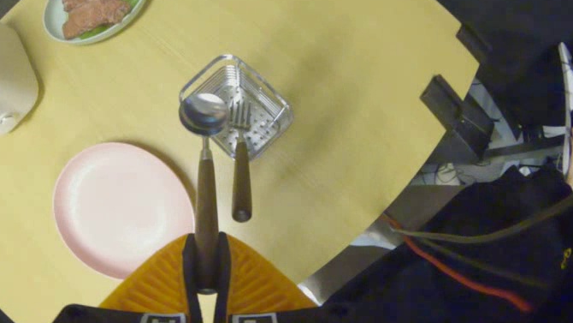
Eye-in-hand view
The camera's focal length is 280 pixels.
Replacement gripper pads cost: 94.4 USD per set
Who's farther from the camera here, the point at (118, 73) or the round tabletop near (342, 32)?
round tabletop near (342, 32)
please estimate depth for the point at (71, 73)
Give it in cm. Round it. Digits only.
30
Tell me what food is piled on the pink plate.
There is no food on the pink plate; it is empty.
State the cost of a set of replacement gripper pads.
A set of replacement gripper pads costs 94.4 USD.
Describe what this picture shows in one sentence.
A gripper with orange fingers reaches over a yellowish table holding a pink plate, a dish of food, and a metal basket with a spoon and a fork at it.
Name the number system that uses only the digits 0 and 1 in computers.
Binary
Estimate how far from the lens the pink plate near (121, 208) is. Give it in cm. Round it. Digits only.
31
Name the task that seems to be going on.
Handling cutlery at a metal basket
